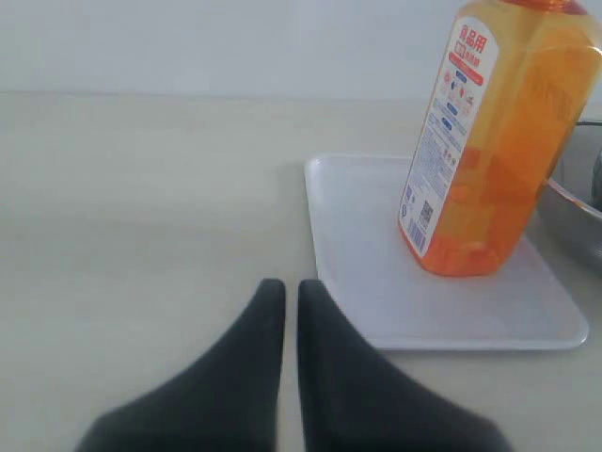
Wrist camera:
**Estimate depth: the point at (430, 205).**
35 centimeters or so.

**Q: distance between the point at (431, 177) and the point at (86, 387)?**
Roughly 27 centimeters.

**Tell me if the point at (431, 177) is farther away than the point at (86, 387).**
yes

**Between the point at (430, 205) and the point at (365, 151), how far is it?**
Around 22 centimeters.

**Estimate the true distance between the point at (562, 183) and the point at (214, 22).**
Around 46 centimeters.

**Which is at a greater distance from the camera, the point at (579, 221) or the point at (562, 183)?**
Probably the point at (562, 183).

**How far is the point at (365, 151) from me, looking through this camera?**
55 centimeters.

